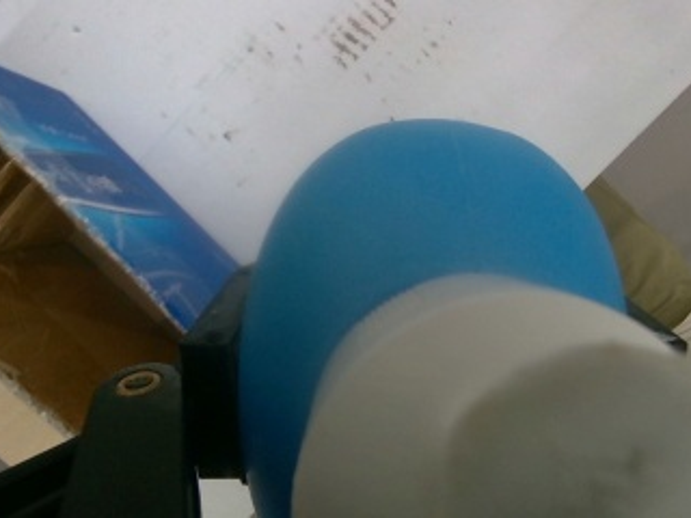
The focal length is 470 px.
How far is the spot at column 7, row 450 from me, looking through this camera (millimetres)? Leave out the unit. 473
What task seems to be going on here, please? Gripping and moving an object
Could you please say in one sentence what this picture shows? It shows a close-up of a rounded blue object with a white top held by a black gripper, above a white surface with an open cardboard box on the left.
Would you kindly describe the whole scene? A smooth, rounded blue object with a blurry white top fills much of the view, with black gripper parts beside it. Behind it is a white surface with some dark, scuffed marks. On the left is an open cardboard box that is brown inside and printed in blue outside.
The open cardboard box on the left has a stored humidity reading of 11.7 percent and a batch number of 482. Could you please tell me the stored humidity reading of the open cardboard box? 11.7 percent
